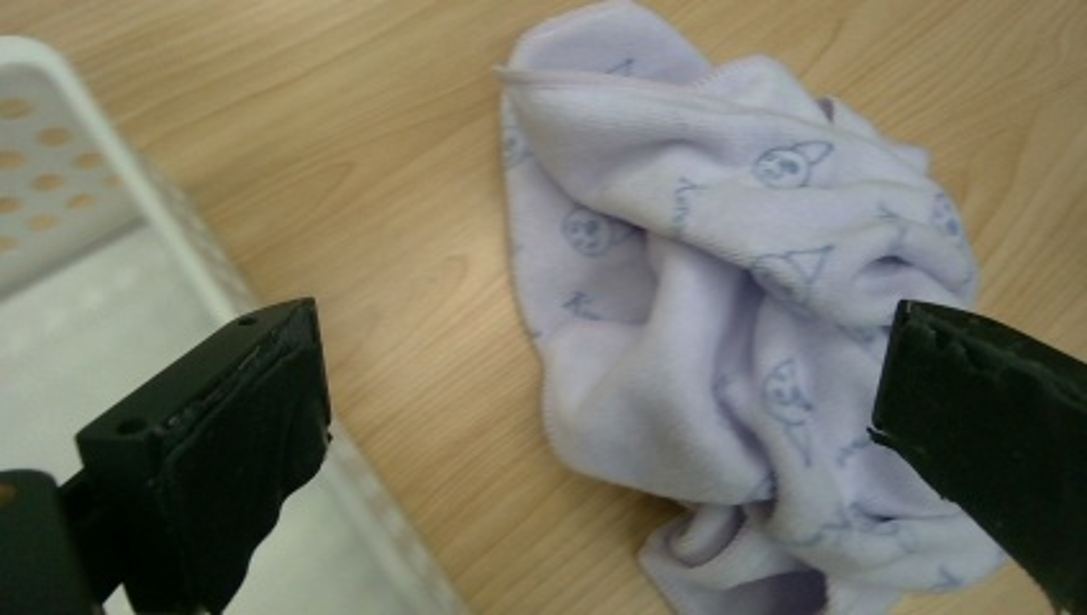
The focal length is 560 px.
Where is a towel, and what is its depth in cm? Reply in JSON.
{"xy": [716, 295], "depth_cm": 17.8}
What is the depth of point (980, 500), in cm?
7.2
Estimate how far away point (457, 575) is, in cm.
21.6
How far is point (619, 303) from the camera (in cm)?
23.0
